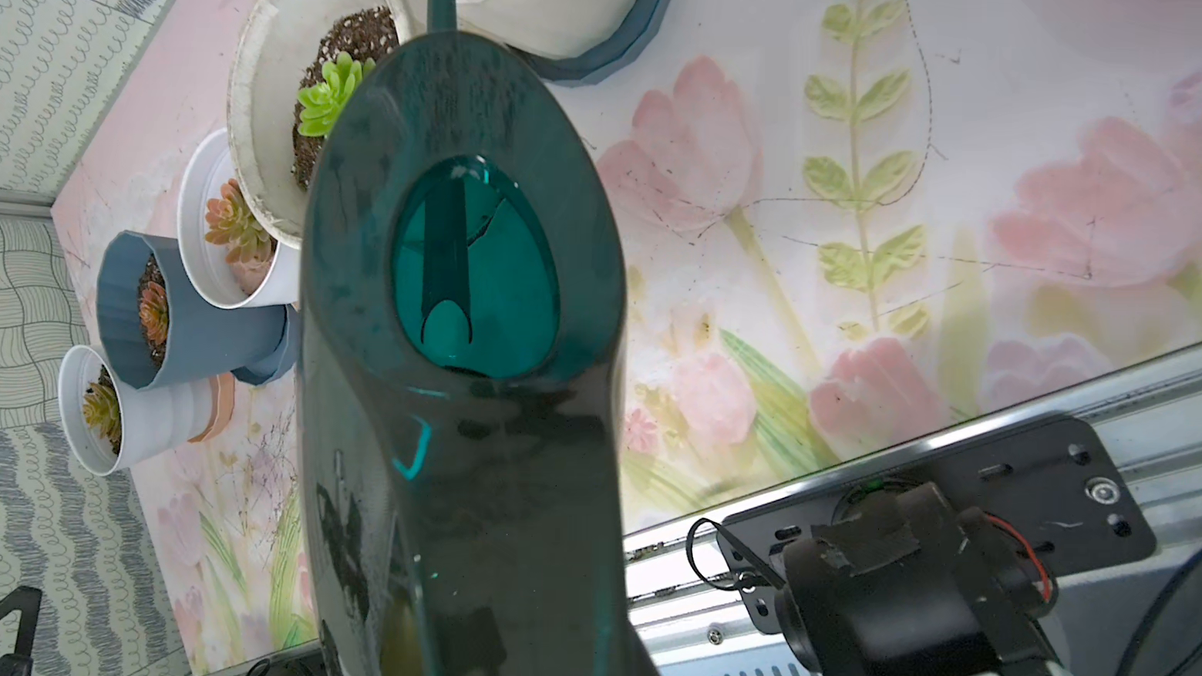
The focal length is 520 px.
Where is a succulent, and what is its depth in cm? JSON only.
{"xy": [324, 99], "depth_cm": 32.0}
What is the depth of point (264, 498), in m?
0.609
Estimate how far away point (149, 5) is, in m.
0.646
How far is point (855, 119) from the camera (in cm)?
30.5
